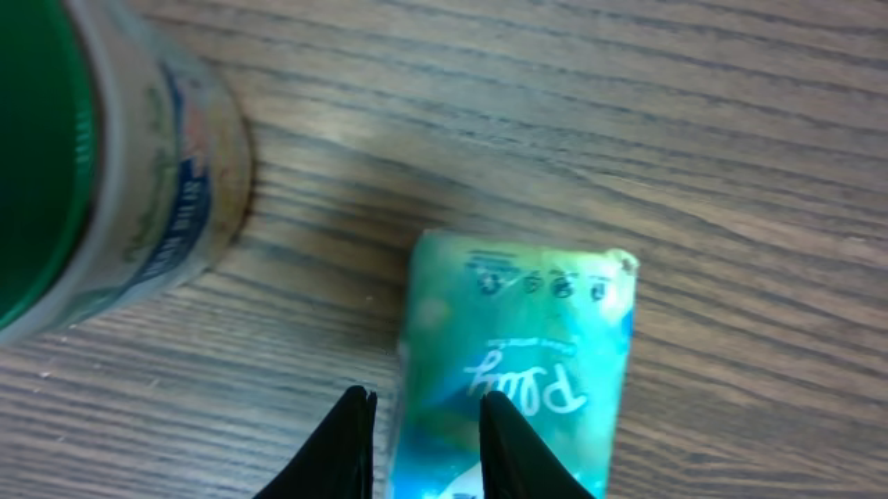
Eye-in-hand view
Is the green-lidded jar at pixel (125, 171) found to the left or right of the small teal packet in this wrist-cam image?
left
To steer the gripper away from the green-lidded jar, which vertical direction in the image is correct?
down
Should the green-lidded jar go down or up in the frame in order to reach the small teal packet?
down
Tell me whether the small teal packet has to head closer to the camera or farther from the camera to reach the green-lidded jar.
closer
